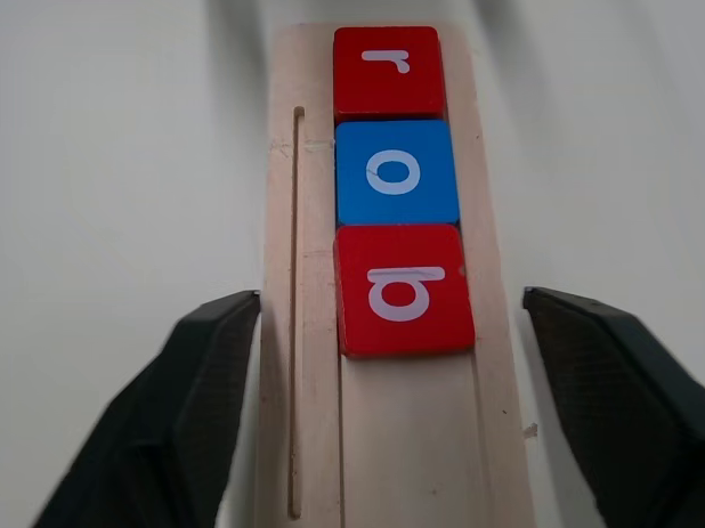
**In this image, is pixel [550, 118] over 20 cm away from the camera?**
No

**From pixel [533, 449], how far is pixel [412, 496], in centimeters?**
3.0 cm

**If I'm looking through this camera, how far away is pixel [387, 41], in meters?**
0.115 m

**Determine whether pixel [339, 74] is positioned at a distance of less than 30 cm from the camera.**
Yes

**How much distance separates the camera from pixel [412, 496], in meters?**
0.089 m

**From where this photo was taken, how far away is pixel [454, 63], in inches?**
4.7 in

